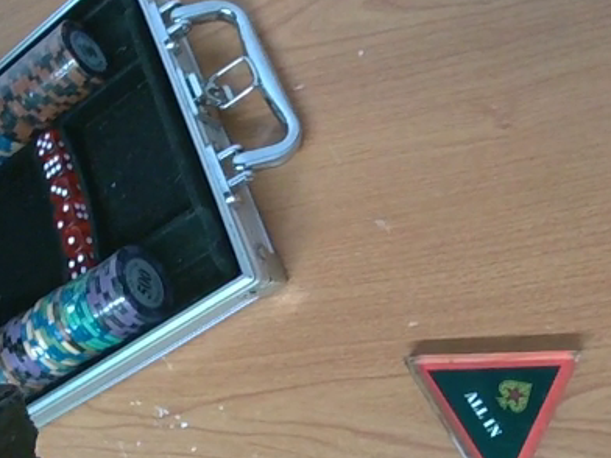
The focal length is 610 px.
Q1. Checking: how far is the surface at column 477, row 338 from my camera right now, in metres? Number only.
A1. 0.249

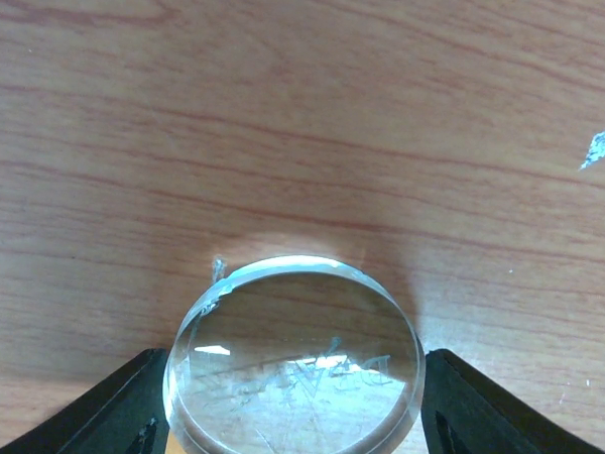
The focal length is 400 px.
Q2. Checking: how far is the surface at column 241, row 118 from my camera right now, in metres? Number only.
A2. 0.082

